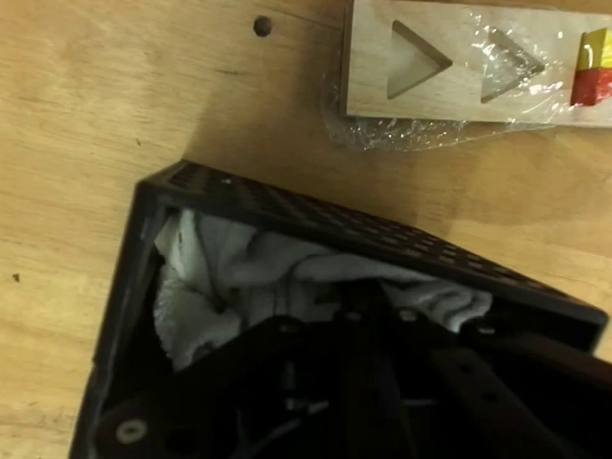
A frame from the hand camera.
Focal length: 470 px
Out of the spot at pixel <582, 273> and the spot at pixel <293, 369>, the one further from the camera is the spot at pixel <582, 273>.
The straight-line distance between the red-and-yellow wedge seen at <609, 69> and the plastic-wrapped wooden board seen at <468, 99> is 6.5 cm.
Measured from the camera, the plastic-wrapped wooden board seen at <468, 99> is 23.8 cm away.
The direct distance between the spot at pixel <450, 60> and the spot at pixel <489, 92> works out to 2.6 cm.
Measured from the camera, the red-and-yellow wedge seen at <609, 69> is 23.5 cm away.
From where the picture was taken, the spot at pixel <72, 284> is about 23.7 cm away.
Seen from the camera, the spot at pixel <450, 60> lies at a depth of 23.2 cm.
